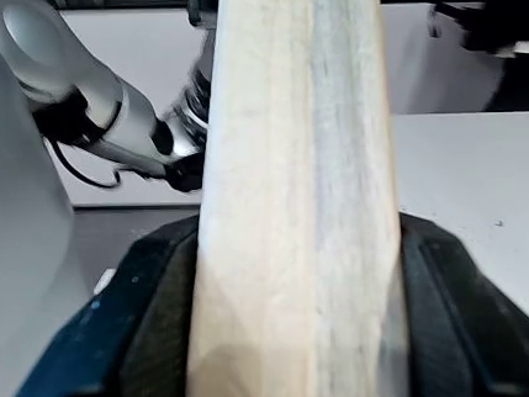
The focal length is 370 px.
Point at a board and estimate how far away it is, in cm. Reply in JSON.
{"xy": [295, 191], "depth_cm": 7.8}
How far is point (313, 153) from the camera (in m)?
0.08
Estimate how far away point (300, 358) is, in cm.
6.7
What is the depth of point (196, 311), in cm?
7.2
